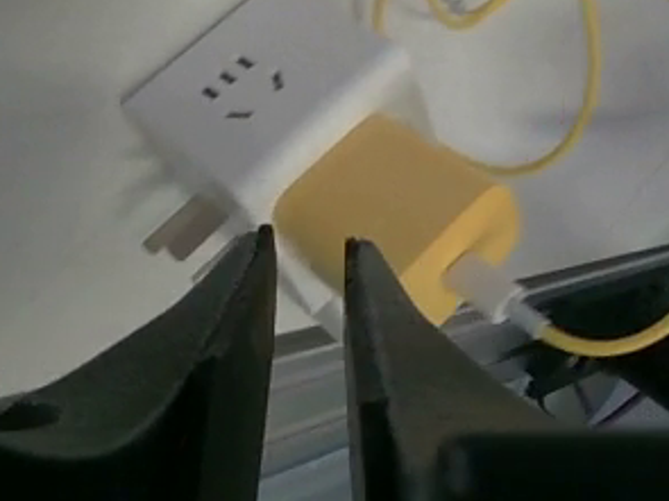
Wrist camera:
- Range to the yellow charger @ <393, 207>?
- I'd say 20.5 cm.
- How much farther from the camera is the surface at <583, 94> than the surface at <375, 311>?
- Around 31.5 cm deeper.
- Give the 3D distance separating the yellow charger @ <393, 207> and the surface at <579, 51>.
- Best guess: 23.2 cm.
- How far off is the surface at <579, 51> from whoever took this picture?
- It's about 39.9 cm away.
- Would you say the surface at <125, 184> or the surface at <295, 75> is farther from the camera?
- The surface at <125, 184> is further.
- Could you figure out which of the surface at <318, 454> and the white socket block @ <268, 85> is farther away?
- I think the surface at <318, 454>.
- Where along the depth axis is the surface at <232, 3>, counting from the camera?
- 25.3 cm from the camera.
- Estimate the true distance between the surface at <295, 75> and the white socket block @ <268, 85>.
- Estimated: 0.8 cm.
